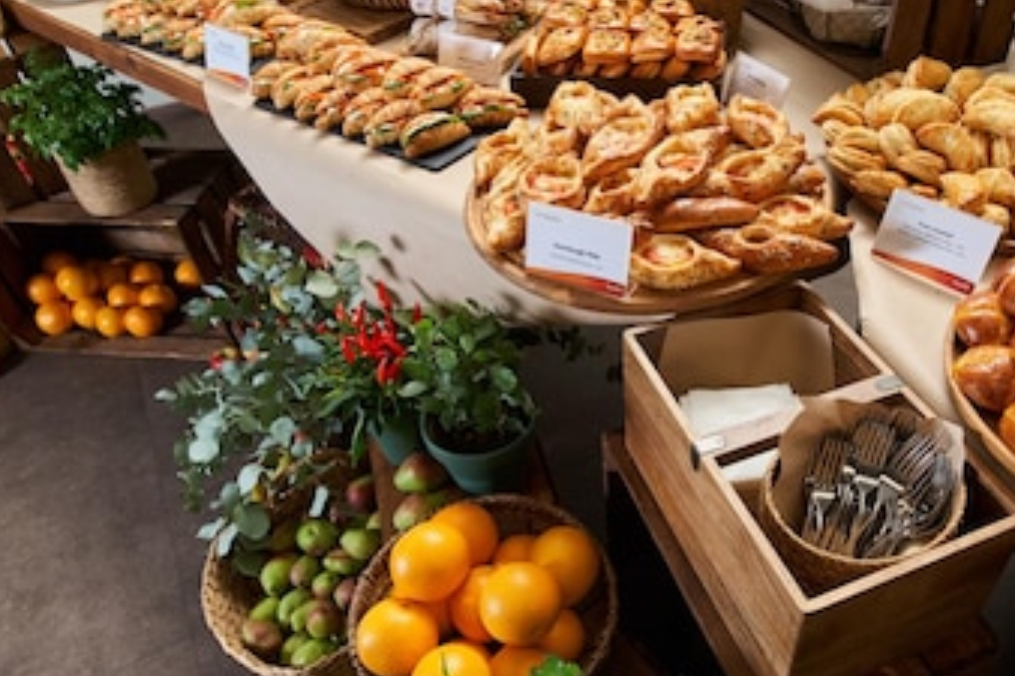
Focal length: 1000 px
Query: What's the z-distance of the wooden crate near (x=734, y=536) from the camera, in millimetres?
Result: 757 mm
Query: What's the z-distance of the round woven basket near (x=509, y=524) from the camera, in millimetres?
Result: 1135 mm
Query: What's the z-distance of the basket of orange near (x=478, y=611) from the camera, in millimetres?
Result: 1005 mm
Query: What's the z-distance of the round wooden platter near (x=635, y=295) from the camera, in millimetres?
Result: 902 mm
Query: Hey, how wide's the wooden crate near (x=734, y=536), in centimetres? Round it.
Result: 23 cm
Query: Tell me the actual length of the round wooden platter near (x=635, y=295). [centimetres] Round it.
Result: 33 cm
